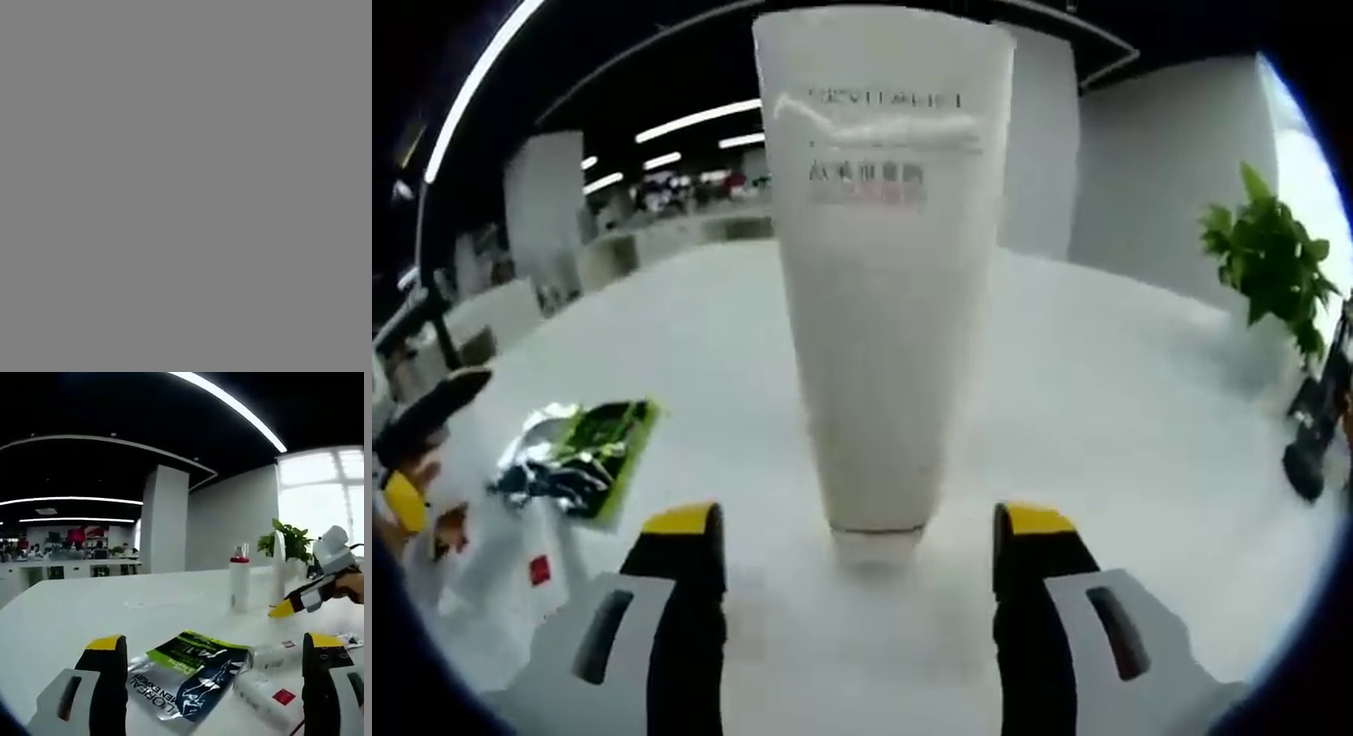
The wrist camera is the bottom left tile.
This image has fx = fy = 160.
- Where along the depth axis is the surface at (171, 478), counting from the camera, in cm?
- 288.3 centimetres.
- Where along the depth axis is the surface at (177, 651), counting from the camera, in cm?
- 19.5 centimetres.
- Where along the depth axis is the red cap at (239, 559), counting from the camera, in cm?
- 34.7 centimetres.
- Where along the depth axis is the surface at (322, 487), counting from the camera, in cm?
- 147.1 centimetres.
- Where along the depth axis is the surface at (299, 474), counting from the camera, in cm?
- 177.2 centimetres.
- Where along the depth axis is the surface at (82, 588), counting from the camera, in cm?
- 55.3 centimetres.
